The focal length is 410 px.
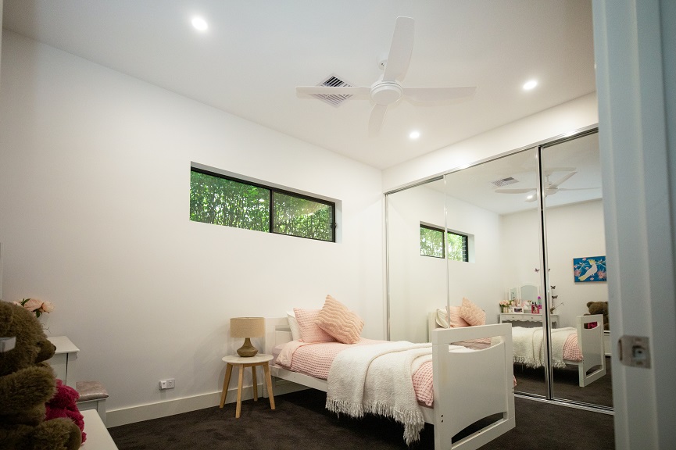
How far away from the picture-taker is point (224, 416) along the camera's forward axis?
11.0 ft

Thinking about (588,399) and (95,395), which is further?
(588,399)

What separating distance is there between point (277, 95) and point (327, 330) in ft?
7.43

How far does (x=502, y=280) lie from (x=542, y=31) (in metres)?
2.39

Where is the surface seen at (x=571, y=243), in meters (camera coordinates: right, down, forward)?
(2.14, 0.17, 3.77)

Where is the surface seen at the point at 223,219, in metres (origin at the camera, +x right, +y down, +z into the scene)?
(-1.14, -0.06, 4.13)

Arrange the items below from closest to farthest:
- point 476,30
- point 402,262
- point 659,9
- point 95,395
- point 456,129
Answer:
point 659,9 → point 95,395 → point 476,30 → point 456,129 → point 402,262

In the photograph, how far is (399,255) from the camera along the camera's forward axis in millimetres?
5359

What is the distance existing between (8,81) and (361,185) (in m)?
3.71

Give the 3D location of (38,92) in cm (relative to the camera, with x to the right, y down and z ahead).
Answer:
(-221, -98, 303)

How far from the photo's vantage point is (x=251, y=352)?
3.66 metres

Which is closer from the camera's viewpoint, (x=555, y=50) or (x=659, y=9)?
(x=659, y=9)

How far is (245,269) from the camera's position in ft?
13.4

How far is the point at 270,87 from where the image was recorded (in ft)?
12.0

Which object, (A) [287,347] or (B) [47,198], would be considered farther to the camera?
(A) [287,347]

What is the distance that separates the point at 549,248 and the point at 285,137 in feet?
9.73

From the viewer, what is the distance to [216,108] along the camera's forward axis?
4066 millimetres

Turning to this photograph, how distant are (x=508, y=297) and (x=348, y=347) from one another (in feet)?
6.03

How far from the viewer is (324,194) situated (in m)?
5.00

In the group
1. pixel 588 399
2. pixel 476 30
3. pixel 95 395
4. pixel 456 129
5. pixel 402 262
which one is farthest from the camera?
pixel 402 262

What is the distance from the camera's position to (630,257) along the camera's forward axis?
70cm

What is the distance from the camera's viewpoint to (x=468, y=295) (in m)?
4.55

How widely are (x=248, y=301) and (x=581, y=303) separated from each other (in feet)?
10.1
